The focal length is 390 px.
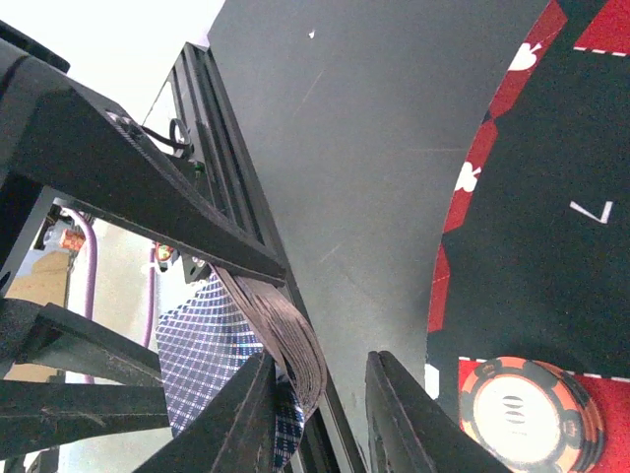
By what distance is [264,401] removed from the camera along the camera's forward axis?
0.08m

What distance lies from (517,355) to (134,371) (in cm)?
14.0

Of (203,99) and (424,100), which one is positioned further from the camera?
(203,99)

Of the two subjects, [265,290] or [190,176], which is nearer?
[265,290]

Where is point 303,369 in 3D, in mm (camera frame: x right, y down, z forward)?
(-2, 33, 98)

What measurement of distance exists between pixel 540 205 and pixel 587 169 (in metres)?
0.02

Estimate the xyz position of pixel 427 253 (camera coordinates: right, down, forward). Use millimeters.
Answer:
(58, 8, 191)

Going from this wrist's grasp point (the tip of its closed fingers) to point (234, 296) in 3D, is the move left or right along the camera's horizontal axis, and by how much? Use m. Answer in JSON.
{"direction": "left", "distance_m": 0.022}

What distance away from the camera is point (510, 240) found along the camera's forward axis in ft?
0.53

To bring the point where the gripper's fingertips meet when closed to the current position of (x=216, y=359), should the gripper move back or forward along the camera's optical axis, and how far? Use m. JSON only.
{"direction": "forward", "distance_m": 0.019}

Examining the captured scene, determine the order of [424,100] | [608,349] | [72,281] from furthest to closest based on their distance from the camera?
[72,281], [424,100], [608,349]

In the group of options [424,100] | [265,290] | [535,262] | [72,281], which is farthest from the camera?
[72,281]

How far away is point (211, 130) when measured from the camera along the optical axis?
42.2cm

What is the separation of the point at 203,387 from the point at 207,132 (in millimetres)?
369

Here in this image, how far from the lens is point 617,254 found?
13.3 centimetres

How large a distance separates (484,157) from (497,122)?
0.055 feet

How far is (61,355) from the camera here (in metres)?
0.13

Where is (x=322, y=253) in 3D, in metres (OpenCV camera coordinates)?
(0.007, 0.010, 0.251)

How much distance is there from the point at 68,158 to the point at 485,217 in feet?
0.52

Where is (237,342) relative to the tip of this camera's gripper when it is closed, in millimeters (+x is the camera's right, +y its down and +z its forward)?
(-24, -3, 15)

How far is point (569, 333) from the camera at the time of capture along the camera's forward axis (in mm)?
138

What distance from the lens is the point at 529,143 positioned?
0.17 meters

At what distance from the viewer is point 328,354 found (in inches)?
8.90

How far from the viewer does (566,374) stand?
0.13m

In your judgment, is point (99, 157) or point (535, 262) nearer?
point (99, 157)

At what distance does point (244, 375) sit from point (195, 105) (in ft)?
1.53

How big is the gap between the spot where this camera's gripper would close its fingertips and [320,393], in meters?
0.01
